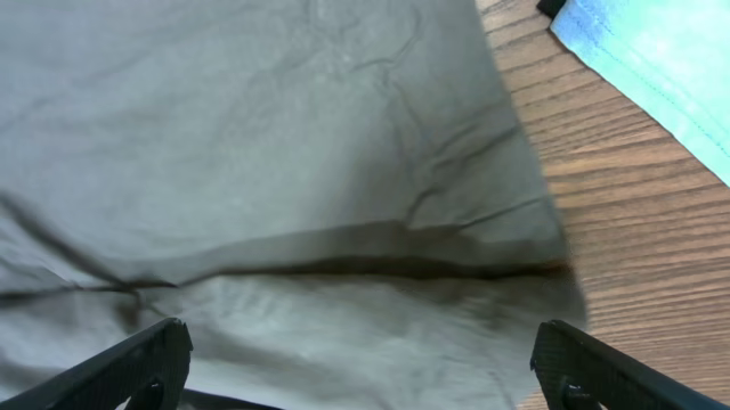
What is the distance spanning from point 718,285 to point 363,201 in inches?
7.37

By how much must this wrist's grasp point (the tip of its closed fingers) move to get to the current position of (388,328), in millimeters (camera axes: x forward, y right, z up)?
(127, 16, -40)

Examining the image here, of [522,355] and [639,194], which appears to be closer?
[639,194]

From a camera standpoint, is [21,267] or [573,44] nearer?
[573,44]

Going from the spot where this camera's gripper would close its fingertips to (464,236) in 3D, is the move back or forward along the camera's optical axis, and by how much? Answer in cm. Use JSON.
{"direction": "forward", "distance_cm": 11.0}

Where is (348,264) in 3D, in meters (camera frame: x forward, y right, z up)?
(0.224, -0.008, -0.037)

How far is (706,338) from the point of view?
0.197 metres

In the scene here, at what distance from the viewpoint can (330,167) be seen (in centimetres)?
20.7

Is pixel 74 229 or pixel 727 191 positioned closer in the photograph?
pixel 727 191

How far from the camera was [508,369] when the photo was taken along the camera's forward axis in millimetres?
212

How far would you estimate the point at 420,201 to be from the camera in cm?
20.4

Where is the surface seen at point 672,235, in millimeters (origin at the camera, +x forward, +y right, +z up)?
(184, 156, -16)

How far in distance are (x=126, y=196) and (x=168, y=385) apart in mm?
193

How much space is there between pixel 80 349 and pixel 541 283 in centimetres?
31.6

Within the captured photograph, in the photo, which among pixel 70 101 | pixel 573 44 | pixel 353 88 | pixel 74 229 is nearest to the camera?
pixel 573 44

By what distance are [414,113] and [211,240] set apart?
0.148 metres

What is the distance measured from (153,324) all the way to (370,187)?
0.588 ft

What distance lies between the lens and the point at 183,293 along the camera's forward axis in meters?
0.247

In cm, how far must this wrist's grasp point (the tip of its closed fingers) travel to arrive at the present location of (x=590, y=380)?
5.1

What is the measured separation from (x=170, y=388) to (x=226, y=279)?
0.158 meters

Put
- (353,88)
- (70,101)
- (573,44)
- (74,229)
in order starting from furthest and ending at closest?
(74,229)
(70,101)
(353,88)
(573,44)

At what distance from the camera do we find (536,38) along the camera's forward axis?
0.169m

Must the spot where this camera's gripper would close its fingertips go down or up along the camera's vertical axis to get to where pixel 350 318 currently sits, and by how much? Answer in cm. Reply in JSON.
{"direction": "down", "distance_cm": 3.5}

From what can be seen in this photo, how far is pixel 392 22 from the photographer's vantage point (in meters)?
0.179

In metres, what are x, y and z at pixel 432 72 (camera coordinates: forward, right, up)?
(0.182, 0.035, 0.065)

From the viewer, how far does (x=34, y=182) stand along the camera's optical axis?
0.244 meters

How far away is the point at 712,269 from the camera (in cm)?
18.5
